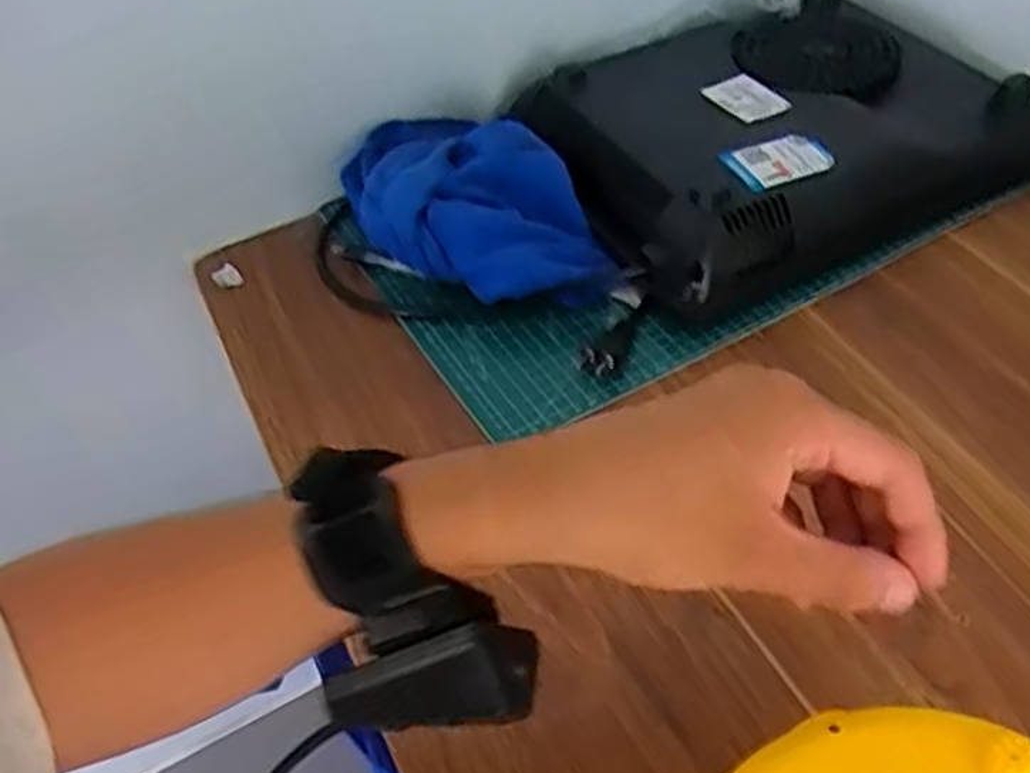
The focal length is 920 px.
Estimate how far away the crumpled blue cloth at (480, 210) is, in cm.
63.5
